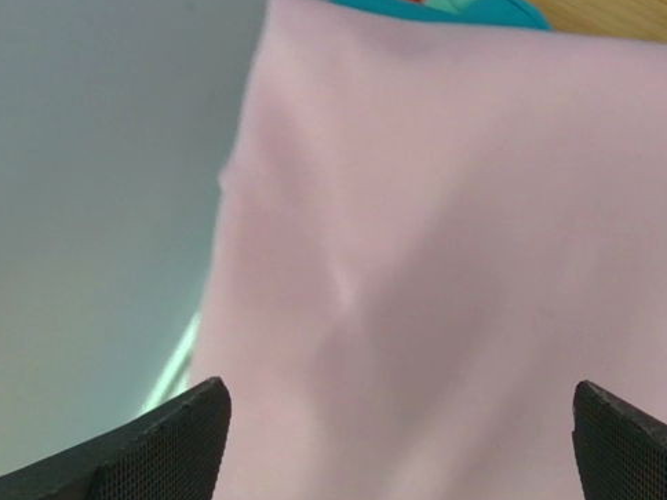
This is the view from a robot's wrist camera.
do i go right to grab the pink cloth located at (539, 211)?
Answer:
yes
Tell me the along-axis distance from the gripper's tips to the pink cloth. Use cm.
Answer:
10.1
